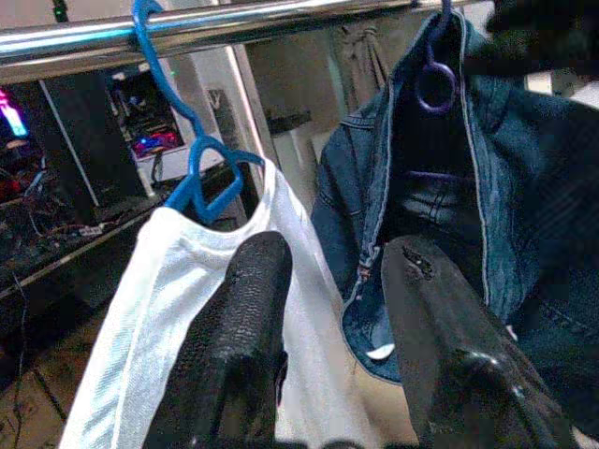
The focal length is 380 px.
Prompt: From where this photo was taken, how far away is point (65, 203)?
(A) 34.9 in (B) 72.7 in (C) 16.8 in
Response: (A)

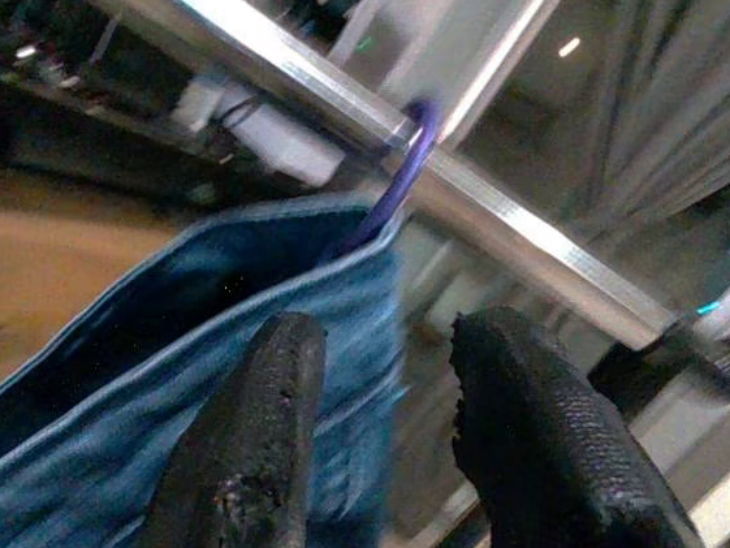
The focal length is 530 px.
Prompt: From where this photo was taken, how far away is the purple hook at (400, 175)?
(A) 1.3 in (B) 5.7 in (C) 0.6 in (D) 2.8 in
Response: (B)

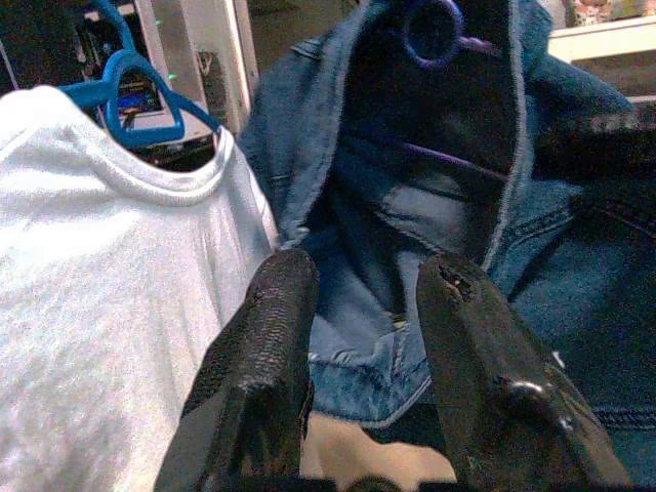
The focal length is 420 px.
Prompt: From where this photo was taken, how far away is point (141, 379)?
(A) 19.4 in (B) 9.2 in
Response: (B)

